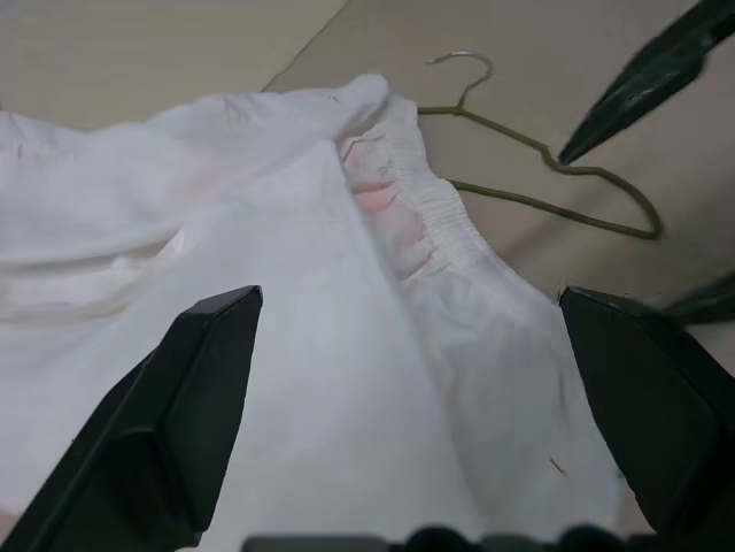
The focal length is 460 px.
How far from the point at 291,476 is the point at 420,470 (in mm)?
50

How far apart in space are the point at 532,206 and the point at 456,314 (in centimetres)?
10.1

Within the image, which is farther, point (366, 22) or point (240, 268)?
point (366, 22)

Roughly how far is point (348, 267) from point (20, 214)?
0.237 meters

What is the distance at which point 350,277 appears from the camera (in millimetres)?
231

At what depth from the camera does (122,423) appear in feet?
0.199

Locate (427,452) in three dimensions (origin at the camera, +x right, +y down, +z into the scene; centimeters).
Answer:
(2.4, 6.9, 17.6)

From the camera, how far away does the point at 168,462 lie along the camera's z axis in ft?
0.205

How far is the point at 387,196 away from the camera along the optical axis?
0.282 m

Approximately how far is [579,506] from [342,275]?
0.142 m

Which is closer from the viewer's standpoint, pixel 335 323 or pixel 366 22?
pixel 335 323

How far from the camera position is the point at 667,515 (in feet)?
0.220

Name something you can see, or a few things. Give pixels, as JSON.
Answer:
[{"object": "wire hanger", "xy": [539, 161]}]

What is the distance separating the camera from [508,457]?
0.567ft

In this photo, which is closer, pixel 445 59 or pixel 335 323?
pixel 335 323

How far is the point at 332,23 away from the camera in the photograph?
0.452 m

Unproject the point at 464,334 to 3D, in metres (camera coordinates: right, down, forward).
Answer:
(0.045, 0.027, 0.206)

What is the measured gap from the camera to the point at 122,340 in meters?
0.210
